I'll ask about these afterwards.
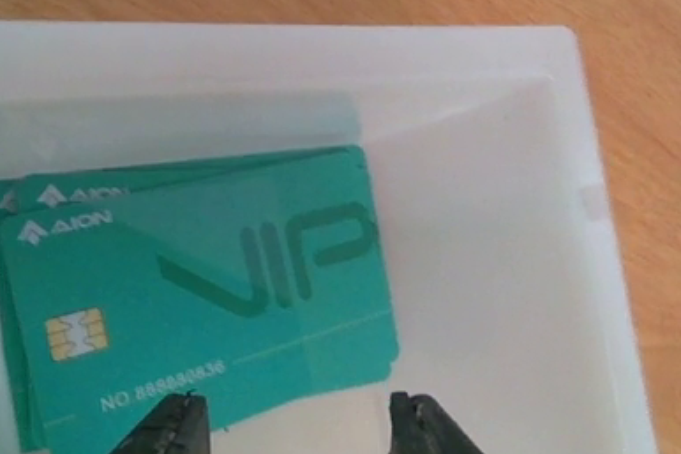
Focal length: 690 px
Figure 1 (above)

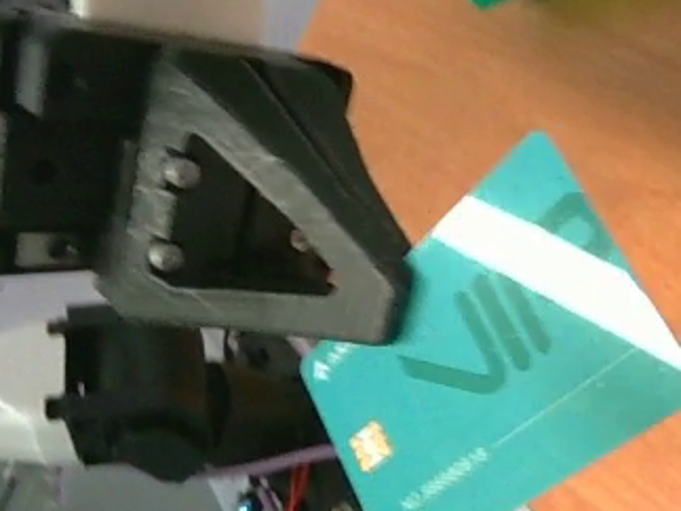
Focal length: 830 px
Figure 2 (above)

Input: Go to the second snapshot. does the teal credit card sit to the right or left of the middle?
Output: Right.
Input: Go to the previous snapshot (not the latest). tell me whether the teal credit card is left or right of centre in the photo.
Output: Left.
